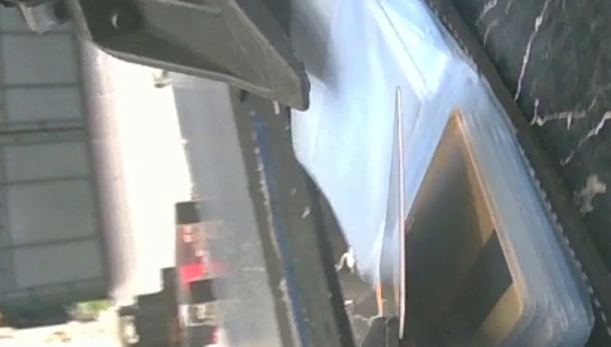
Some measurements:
- Please determine whether the point at (447, 51) is closer to the camera than the point at (345, 334). Yes or no?
- yes
- camera to the point at (281, 301) distance pls
Use cm.
- roughly 40.7 cm
- How far from the camera would you say the point at (335, 81) is, in cm?
- roughly 19.7 cm
- Which object lies further away from the lens, the point at (197, 338) or the point at (226, 30)?
- the point at (197, 338)
- Calculate the distance from the point at (281, 301) to the point at (335, 81). Use cm.
- roughly 23.6 cm
